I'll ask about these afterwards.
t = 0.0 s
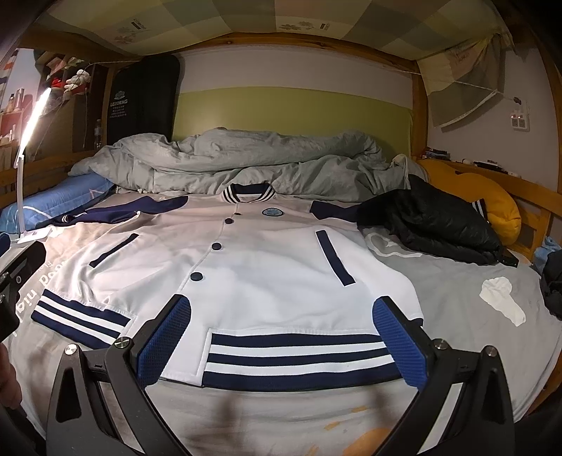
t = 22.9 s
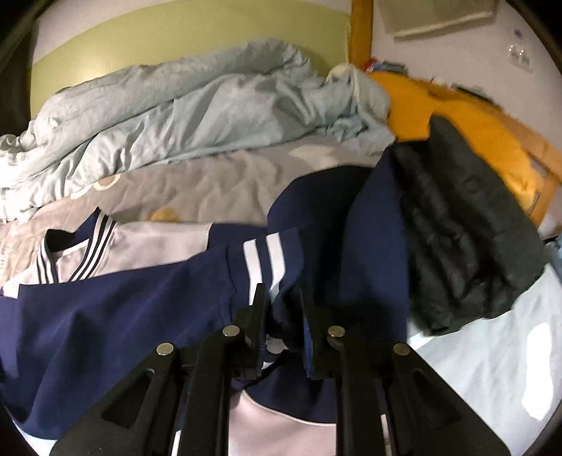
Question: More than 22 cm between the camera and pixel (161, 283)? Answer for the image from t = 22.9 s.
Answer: No

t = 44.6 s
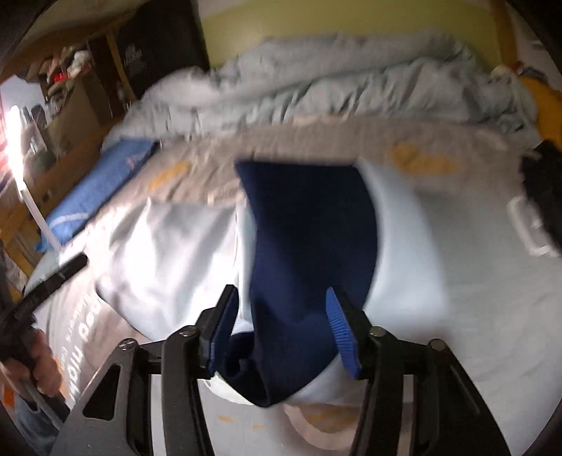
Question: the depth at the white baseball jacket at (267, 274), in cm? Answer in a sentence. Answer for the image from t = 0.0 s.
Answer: That's 28.3 cm.

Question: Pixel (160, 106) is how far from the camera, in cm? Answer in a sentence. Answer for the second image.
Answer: It's about 36.6 cm away.

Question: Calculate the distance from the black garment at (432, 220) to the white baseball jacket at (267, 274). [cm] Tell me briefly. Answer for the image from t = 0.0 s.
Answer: Best guess: 32.7 cm.

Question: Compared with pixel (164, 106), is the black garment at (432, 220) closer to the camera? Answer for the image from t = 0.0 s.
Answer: Yes

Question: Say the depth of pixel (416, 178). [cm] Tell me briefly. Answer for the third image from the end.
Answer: About 40.1 cm.

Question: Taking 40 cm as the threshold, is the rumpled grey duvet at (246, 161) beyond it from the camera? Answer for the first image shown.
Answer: Yes

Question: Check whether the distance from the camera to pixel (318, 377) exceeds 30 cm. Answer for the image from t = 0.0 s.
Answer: No

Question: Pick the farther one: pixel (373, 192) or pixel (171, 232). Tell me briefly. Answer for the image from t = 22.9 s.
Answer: Pixel (171, 232), by depth.

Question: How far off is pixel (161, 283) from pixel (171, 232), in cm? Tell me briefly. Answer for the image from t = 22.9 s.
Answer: About 9.5 cm.

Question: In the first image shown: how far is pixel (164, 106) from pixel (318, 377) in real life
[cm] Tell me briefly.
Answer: 135.6 cm or so.

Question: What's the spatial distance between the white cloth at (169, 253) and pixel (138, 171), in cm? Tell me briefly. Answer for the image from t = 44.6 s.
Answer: 64.0 cm or so.

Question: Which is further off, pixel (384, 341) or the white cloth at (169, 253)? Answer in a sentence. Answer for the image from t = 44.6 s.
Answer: The white cloth at (169, 253), it's more distant.

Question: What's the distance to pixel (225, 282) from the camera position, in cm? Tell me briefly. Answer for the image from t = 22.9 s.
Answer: 15.5 cm, roughly.

